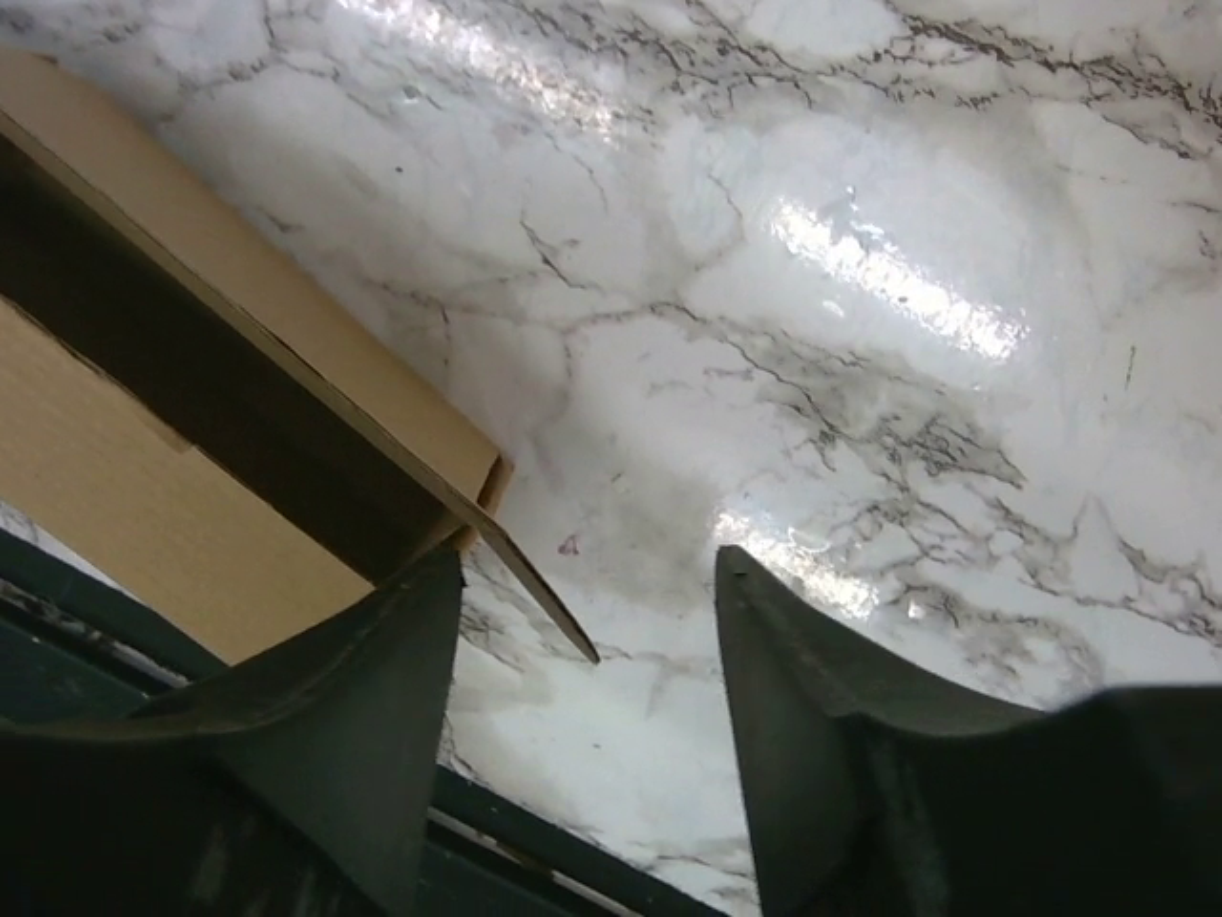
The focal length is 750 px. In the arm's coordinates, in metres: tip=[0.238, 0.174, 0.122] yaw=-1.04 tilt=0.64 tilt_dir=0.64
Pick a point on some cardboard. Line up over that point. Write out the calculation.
Cardboard: pixel (197, 430)
Where the gripper would land: (623, 445)
Error right in the image ≈ -0.091 m
Error up in the image ≈ 0.022 m
Image right, in the arm's axes = (cos(yaw), sin(yaw)) = (cos(-1.04), sin(-1.04)) = (0.506, -0.862)
Image up, in the arm's axes = (-sin(yaw), cos(yaw)) = (0.862, 0.506)
Move = error right × image right + error up × image up = -0.091 × (0.506, -0.862) + 0.022 × (0.862, 0.506) = (-0.027, 0.090) m
Target = tip + move = (0.238, 0.174) + (-0.027, 0.090) = (0.211, 0.264) m
Distance to move = √((-0.027)² + 0.090²) = 0.094 m
Already lined up (within 0.02 m)? 0.094 ≥ 0.02, so no
